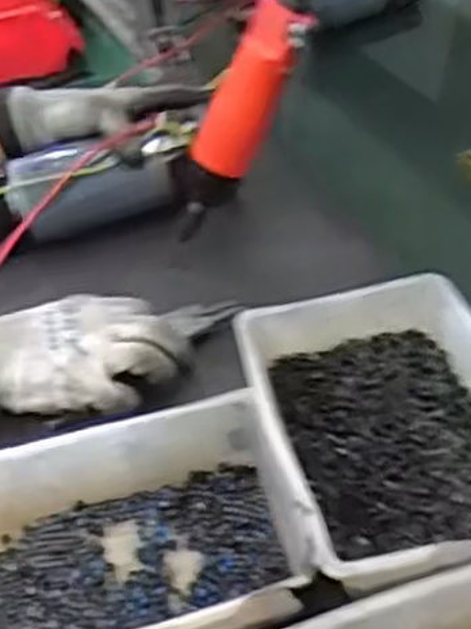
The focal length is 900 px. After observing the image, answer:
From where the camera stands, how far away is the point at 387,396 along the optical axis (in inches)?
22.12

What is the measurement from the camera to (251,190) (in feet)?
2.52

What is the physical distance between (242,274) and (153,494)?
24.2 cm

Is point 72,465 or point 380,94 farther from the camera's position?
point 380,94

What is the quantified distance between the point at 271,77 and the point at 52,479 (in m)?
0.32

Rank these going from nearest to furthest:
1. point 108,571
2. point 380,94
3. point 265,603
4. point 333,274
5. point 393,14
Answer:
point 265,603 → point 108,571 → point 333,274 → point 380,94 → point 393,14

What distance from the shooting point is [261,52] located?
2.045 ft

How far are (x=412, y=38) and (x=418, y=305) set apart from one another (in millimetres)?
618

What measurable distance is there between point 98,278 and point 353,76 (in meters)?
0.46

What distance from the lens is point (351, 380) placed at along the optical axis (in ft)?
1.89

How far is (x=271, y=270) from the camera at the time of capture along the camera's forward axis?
72.2 centimetres

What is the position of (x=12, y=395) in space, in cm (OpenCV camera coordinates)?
(-14.3, 5.2, 57.5)

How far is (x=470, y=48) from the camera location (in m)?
1.04

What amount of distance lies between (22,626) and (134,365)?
17.8cm

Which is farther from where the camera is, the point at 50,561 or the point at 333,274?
the point at 333,274

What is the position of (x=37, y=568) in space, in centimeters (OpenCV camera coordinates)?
(-11.3, 14.4, 50.2)

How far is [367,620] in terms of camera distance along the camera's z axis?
401 millimetres

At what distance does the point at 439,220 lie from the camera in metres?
0.79

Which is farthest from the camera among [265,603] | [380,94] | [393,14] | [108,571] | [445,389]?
[393,14]

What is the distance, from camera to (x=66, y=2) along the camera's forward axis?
118.3 cm

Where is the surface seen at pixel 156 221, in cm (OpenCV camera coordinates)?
(-6.6, -7.7, 75.9)

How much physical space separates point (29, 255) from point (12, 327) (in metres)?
0.17

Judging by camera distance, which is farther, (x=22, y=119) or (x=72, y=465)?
(x=22, y=119)
